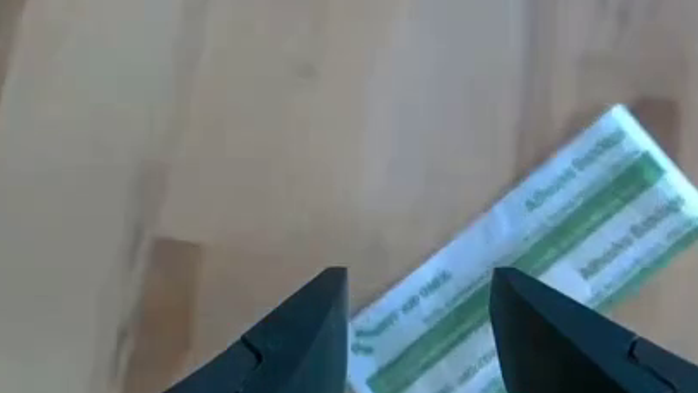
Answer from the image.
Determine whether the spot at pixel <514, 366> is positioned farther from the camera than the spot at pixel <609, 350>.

yes

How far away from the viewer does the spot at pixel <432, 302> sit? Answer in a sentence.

The distance between the lens and the spot at pixel <432, 302> is 0.128 m.

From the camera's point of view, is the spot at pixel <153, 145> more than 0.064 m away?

yes

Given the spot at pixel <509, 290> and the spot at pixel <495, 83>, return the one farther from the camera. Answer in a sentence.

Between the spot at pixel <509, 290> and the spot at pixel <495, 83>, the greater distance from the camera belongs to the spot at pixel <495, 83>.

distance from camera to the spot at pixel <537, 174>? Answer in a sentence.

The spot at pixel <537, 174> appears at a camera distance of 0.130 m.

